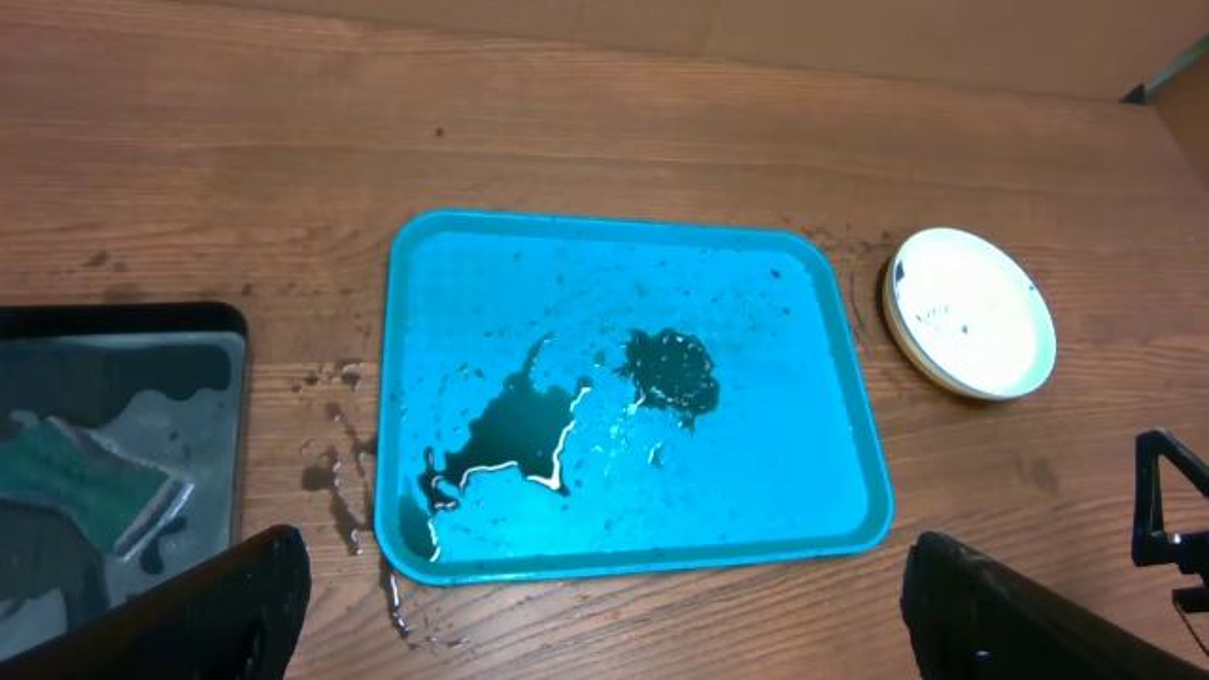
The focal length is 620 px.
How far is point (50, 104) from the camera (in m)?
0.50
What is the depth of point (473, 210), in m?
0.53
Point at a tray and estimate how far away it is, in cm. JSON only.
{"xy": [628, 431], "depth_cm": 49.6}
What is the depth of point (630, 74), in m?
0.67
